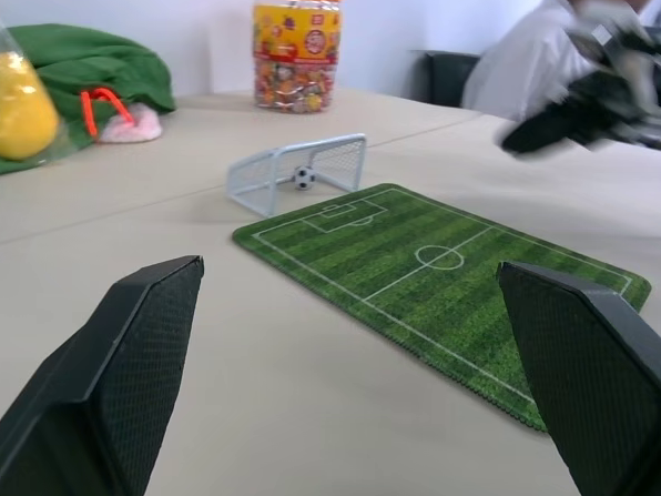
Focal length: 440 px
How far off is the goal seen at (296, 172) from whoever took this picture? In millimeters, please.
around 401 mm
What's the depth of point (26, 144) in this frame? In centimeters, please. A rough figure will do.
around 40 cm
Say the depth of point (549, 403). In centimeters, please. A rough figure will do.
around 8 cm
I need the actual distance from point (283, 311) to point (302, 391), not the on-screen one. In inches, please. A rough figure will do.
around 2 in
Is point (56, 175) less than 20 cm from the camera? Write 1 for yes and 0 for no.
0
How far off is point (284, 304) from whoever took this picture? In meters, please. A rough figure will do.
around 0.25 m
